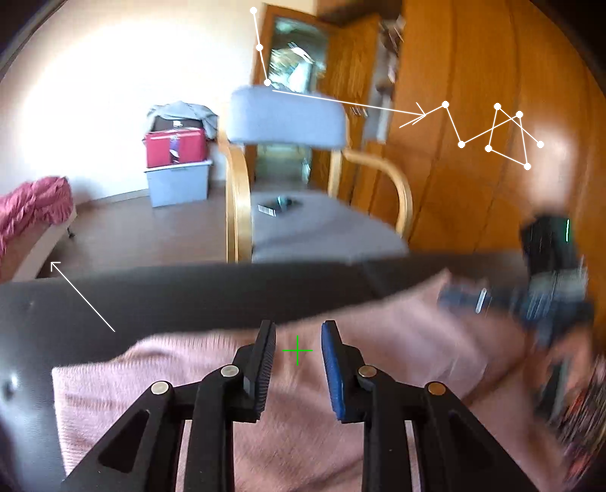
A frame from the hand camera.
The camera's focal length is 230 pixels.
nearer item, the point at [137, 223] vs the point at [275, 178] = The point at [137, 223]
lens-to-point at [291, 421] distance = 12 cm
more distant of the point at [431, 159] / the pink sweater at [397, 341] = The point at [431, 159]
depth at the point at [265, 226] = 60 cm
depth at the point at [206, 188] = 191 cm
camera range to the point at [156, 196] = 173 cm
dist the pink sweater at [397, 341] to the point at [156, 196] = 215 cm
